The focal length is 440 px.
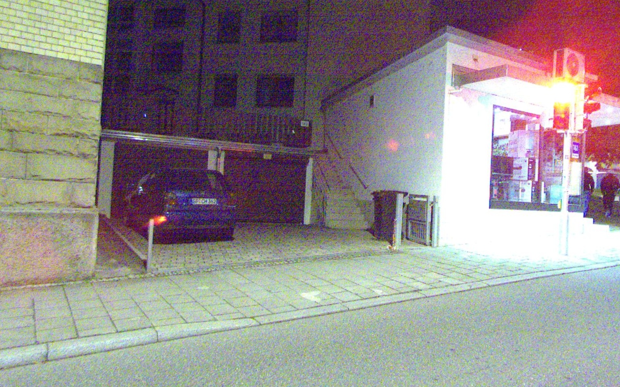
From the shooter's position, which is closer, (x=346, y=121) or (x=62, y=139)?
(x=62, y=139)

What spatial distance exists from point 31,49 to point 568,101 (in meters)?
9.22

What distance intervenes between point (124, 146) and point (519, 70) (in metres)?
9.71

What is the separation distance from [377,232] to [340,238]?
3.77ft

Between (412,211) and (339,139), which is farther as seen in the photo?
(339,139)

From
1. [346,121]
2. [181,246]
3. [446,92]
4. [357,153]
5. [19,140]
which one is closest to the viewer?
[19,140]

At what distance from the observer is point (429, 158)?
9287 millimetres

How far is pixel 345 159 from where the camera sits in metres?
14.2

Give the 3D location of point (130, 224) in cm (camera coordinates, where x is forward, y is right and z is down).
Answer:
(1025, -422, 70)

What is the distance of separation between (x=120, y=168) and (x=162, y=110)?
189 cm

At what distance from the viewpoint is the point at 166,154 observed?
1226 centimetres

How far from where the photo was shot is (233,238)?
876 cm

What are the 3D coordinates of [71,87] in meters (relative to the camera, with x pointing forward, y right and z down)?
(5.36, -2.99, -1.28)

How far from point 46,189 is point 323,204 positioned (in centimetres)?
821

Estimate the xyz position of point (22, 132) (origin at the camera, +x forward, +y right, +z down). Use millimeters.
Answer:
(5120, -3429, -702)

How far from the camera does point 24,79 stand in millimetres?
5058

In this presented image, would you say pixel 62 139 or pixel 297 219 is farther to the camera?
pixel 297 219

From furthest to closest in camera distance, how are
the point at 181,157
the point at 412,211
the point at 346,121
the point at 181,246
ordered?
the point at 346,121 > the point at 181,157 > the point at 412,211 > the point at 181,246

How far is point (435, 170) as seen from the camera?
29.8 ft

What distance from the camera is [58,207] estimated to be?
5.29 m

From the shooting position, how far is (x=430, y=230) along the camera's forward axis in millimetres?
8941

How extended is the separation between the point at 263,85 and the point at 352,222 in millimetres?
9820

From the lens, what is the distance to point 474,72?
28.2 ft
